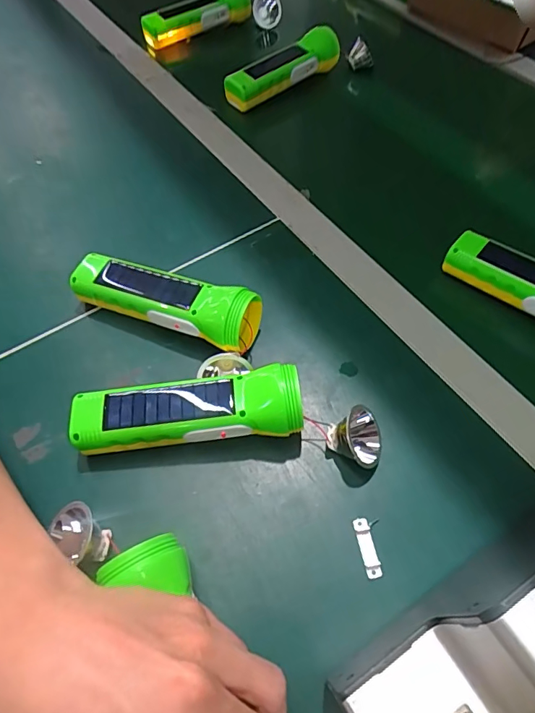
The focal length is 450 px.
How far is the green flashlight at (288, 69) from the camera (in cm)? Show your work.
Endpoints: (227, 100), (338, 39)
Real size ≈ 16.7 cm
Size in pixels = √((338 − 227)² + (100 − 39)²) = 127 px
Distance from the camera = focal length × real size ÷ size in pixels = 450 × 16.7 ÷ 127 = 59.2 cm
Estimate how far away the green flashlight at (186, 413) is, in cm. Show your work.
Endpoints: (68, 419), (302, 397)
Real size ≈ 17.3 cm
Size in pixels = √((302 − 68)² + (419 − 397)²) = 235 px
Distance from the camera = focal length × real size ÷ size in pixels = 450 × 17.3 ÷ 235 = 33.1 cm
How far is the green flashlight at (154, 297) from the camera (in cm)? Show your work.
Endpoints: (69, 281), (260, 325)
Real size ≈ 16.6 cm
Size in pixels = √((260 − 69)² + (325 − 281)²) = 196 px
Distance from the camera = focal length × real size ÷ size in pixels = 450 × 16.6 ÷ 196 = 38.1 cm
